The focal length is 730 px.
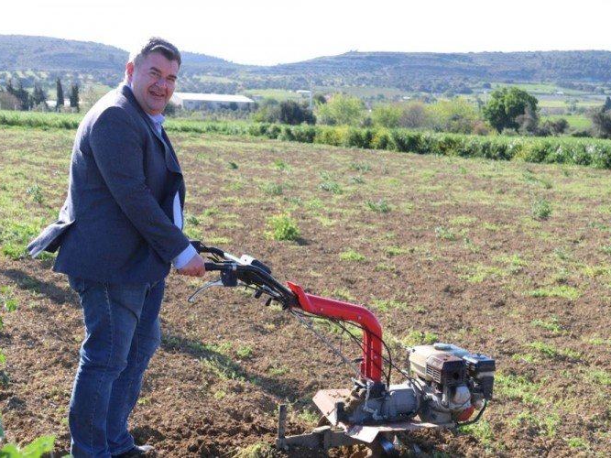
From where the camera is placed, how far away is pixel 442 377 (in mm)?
4374

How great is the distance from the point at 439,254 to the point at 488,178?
13174 millimetres

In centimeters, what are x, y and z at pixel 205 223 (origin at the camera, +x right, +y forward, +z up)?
(-186, 1352, 9)

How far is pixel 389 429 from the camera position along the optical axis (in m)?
4.31

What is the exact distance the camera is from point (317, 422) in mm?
5299

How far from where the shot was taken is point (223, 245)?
11729mm

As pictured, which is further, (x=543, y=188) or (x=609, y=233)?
(x=543, y=188)

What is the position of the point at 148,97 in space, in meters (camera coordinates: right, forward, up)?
(-0.82, 3.80, 0.69)

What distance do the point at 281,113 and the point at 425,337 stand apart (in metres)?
66.6

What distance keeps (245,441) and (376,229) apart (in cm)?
920

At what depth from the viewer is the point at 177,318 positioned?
758 centimetres

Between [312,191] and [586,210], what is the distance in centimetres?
670

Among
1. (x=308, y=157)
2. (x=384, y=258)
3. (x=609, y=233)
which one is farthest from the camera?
(x=308, y=157)

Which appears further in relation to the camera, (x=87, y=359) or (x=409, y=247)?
(x=409, y=247)

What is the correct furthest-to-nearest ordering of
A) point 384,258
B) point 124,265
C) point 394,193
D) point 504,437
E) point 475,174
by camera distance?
point 475,174, point 394,193, point 384,258, point 504,437, point 124,265

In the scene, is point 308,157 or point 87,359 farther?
point 308,157

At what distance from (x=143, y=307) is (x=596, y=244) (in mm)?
10850

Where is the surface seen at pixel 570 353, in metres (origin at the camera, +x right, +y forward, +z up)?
(2.62, 7.25, -1.23)

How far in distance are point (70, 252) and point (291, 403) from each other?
2599 millimetres

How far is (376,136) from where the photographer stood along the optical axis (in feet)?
136

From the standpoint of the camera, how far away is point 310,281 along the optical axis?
963 cm

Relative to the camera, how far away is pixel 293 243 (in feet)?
39.4

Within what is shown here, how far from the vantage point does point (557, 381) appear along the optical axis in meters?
6.49
